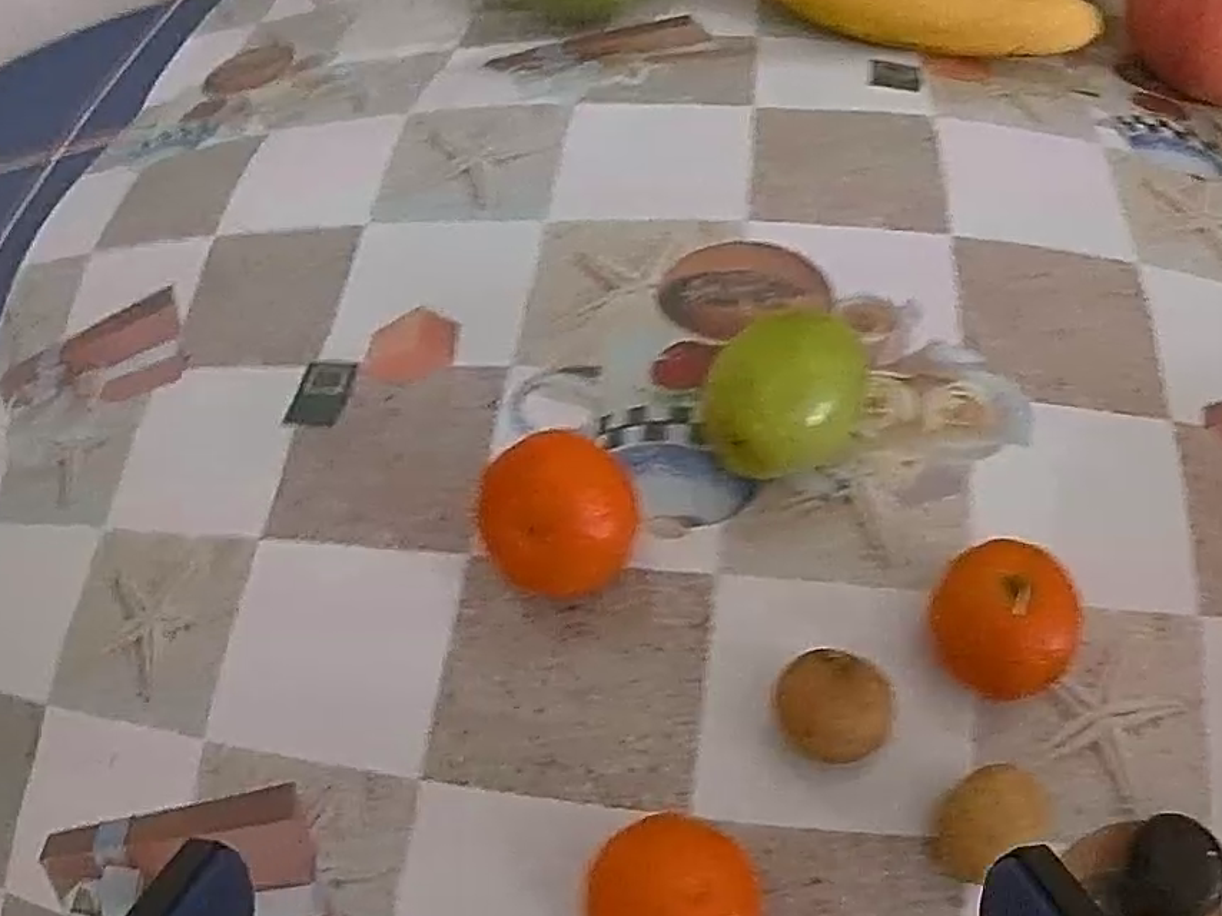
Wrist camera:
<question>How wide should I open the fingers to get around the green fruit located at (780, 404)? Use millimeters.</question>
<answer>I'd say 40 mm.</answer>
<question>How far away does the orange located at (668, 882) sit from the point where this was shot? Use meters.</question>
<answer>It's 0.167 m away.</answer>
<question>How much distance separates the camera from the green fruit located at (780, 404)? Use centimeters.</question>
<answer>Somewhere near 20.5 cm.</answer>
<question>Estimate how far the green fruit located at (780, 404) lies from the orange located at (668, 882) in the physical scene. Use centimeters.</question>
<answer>Close to 11.3 cm.</answer>
